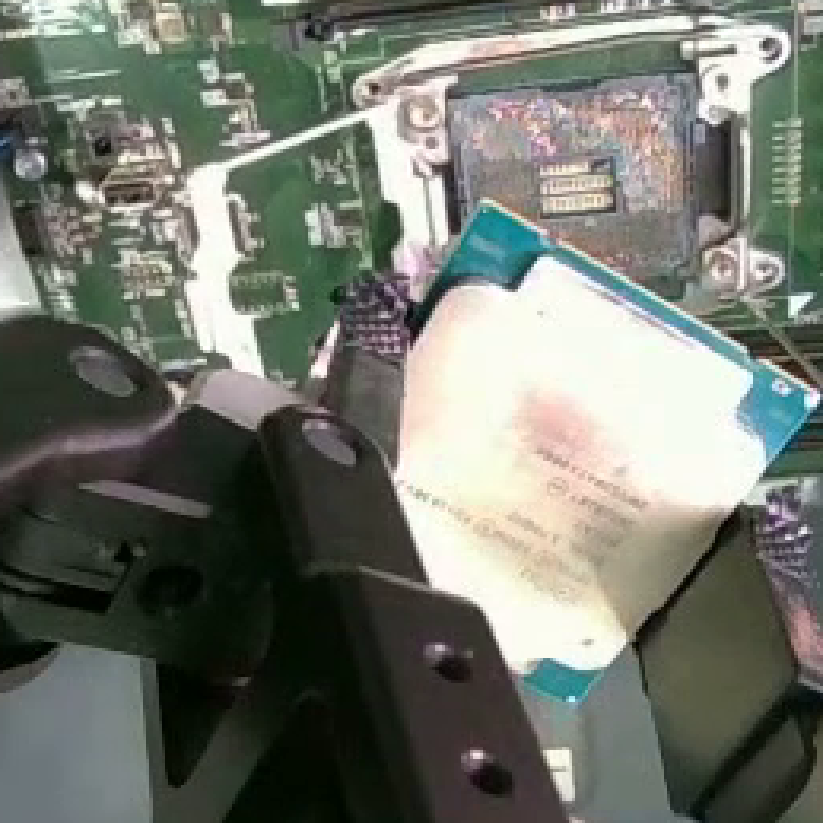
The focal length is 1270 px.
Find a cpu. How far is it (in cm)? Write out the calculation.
Location: (573, 481)
Opposite edges: (405, 378), (702, 555)
Apparent span = sqrt((702 - 405)^2 + (555 - 378)^2) = 346 px
Real span ≈ 3.9 cm
Depth = focal length * real span / apparent span = 1270 * 3.9 / 346 = 14.3 cm
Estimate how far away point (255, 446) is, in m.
0.111
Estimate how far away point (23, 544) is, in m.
0.101
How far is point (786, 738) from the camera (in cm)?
12.0
